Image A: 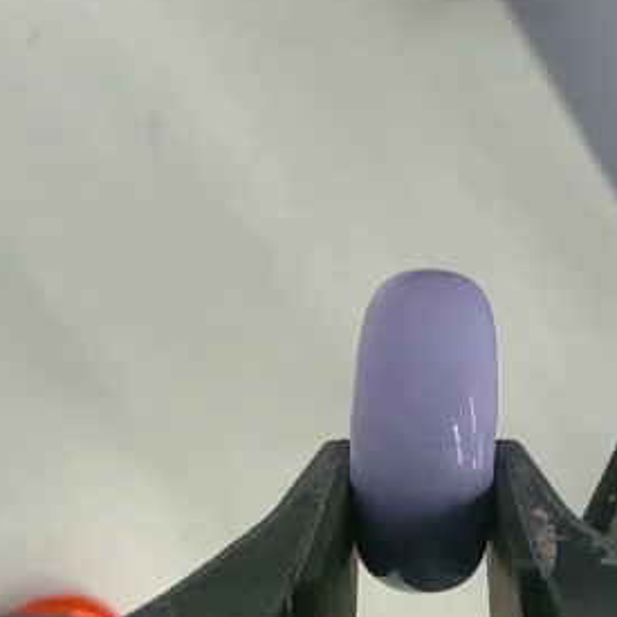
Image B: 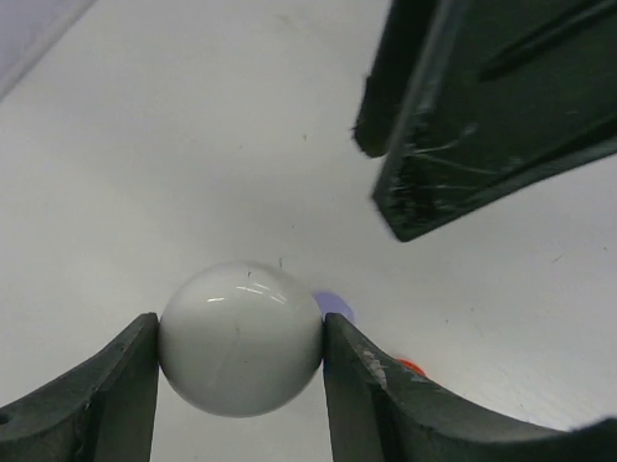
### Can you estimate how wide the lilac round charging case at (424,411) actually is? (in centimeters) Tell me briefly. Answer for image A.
Around 1.9 cm across.

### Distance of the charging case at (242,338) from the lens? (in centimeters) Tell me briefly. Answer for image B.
I'd say 13.2 cm.

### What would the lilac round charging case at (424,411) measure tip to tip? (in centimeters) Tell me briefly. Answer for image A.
My estimate is 4.4 cm.

